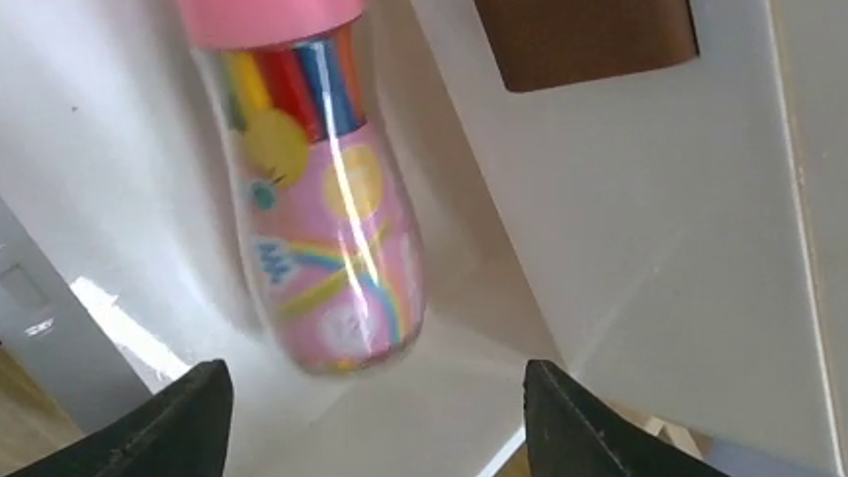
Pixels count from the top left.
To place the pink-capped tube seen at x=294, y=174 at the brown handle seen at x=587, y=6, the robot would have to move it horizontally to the right in the image.
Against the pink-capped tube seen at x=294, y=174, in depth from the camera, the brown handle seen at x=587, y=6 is closer.
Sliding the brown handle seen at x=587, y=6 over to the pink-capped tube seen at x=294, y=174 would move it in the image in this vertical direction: down.
